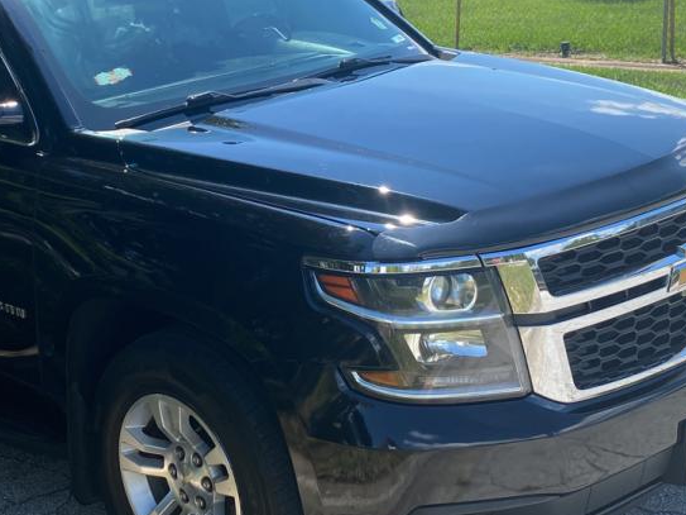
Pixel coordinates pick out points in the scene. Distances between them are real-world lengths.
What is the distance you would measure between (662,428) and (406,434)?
773mm

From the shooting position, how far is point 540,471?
3.06m

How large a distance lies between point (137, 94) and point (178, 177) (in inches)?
26.3

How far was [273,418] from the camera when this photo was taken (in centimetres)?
318

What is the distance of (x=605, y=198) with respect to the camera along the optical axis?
10.6 ft

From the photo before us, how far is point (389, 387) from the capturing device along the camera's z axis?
3.01m

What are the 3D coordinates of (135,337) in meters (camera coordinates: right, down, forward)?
(-0.60, 0.23, 3.57)

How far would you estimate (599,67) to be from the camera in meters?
14.1

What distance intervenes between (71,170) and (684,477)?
191 cm

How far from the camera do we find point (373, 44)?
475cm

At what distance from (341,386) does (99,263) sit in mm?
896

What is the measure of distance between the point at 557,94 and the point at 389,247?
1348mm

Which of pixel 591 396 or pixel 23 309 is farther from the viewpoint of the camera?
pixel 23 309

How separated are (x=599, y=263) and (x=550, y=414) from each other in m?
0.41

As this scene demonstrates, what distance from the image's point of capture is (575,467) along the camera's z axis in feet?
10.2

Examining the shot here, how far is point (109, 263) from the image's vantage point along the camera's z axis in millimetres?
3477

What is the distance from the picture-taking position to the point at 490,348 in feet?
10.0

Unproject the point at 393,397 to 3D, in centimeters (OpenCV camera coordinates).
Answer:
(12, 33, 300)

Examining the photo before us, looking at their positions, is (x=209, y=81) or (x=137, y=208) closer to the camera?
(x=137, y=208)

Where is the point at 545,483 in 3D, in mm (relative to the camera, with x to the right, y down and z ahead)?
(487, 545, 3082)

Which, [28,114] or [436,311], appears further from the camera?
[28,114]
